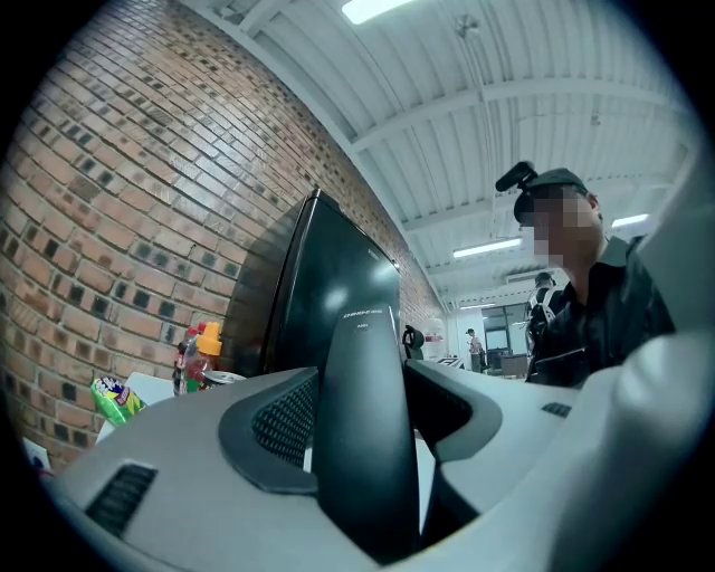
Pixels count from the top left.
distance from camera to the point at (318, 279)? Roughly is fine. Tell me briefly.
Answer: 1 foot, roughly.
Estimate the distance between the camera and the point at (439, 343). Roughly is fine. Answer in a sentence.
Answer: The point at (439, 343) sits about 5 feet away.
Give the depth of the point at (363, 182) relative to the camera. Roughly is fine. Answer in a sentence.
Answer: The camera is 5 feet from the point at (363, 182).
Please compare the point at (244, 296) and the point at (444, 139) and say which is nearer to the camera. Answer in a sentence.
Answer: That would be the point at (244, 296).
Estimate how far the point at (444, 139) lies from the point at (318, 279) in the physical scene. Roughly is fine. Tell me briefly.
Answer: ~7 feet
How far away does the point at (370, 198) sit from the point where this was shot? Roughly is fine. Answer in a sentence.
Answer: It's 5 feet away.
